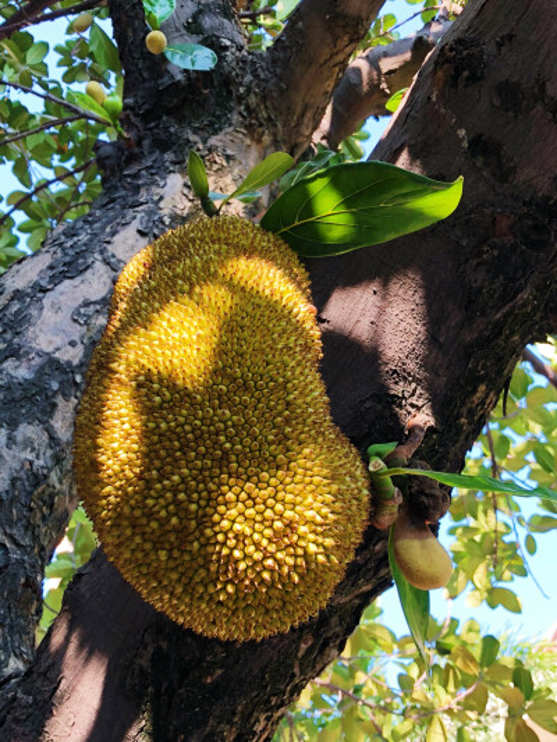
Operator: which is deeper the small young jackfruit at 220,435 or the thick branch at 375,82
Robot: the thick branch
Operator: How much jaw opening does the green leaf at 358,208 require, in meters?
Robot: approx. 0.06 m
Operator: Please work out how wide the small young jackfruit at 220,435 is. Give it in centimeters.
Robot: approx. 16 cm
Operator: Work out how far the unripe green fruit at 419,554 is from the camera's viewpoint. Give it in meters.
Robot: approx. 0.65 m
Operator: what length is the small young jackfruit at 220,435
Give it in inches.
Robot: approx. 10 in
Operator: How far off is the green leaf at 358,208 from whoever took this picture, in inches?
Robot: approx. 28 in
